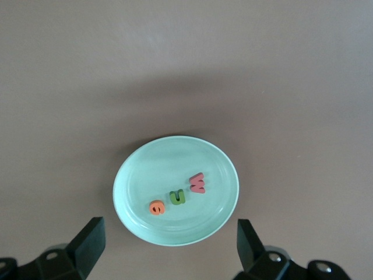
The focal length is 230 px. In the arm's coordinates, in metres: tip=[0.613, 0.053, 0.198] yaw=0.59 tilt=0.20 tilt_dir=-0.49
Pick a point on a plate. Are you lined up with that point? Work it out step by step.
Plate: pixel (151, 169)
Going straight down, the gripper lands at: (167, 144)
Offset right in the image ≈ -0.027 m
Offset up in the image ≈ -0.042 m
Image right, in the arm's axes = (cos(yaw), sin(yaw)) = (cos(0.59), sin(0.59)) = (0.831, 0.556)
Image up, in the arm's axes = (-sin(yaw), cos(yaw)) = (-0.556, 0.831)
Move = offset right × image right + offset up × image up = -0.027 × (0.831, 0.556) + (-0.042) × (-0.556, 0.831) = (0.001, -0.050) m
Goal = tip + move = (0.613, 0.053) + (0.001, -0.050) = (0.614, 0.003) m
Distance to move = √(0.001² + (-0.050)²) = 0.050 m
Lined up (within 0.02 m)? 0.050 ≥ 0.02, so no
